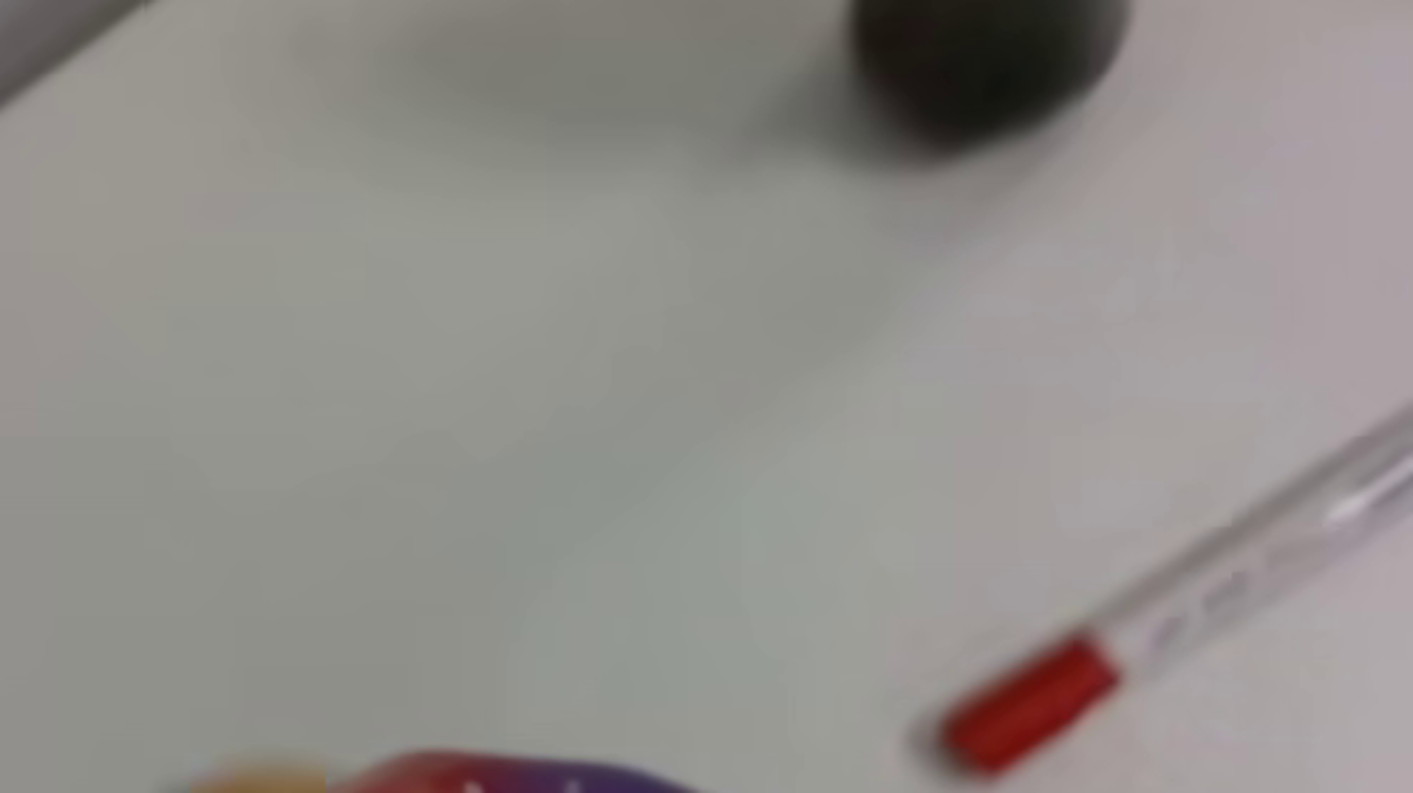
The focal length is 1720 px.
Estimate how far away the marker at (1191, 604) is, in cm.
36.3
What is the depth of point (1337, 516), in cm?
37.3
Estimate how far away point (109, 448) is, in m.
0.42
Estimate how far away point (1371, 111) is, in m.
0.40
